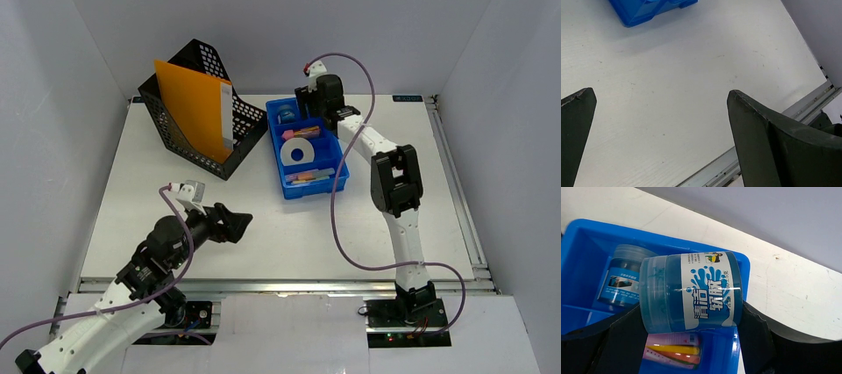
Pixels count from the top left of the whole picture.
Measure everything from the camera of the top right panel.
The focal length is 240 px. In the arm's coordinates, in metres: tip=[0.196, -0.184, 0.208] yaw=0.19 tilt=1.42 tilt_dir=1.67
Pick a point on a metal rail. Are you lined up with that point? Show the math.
Metal rail: at (723, 170)
Spot straight below the gripper: (584, 146)
Error right in the picture ≈ 0.223 m
Error up in the picture ≈ -0.012 m
Picture right, in the arm's axes = (cos(yaw), sin(yaw)) = (cos(0.19), sin(0.19)) = (0.982, 0.189)
Picture up, in the arm's axes = (-sin(yaw), cos(yaw)) = (-0.189, 0.982)
Move = error right * picture right + error up * picture up = 0.223 * (0.982, 0.189) + (-0.012) * (-0.189, 0.982) = (0.221, 0.030) m
Target = tip + move = (0.196, -0.184) + (0.221, 0.030) = (0.417, -0.154) m
Length of the move = sqrt(0.221^2 + 0.030^2) = 0.223 m
Lined up (within 0.02 m)? 0.223 >= 0.02, so no
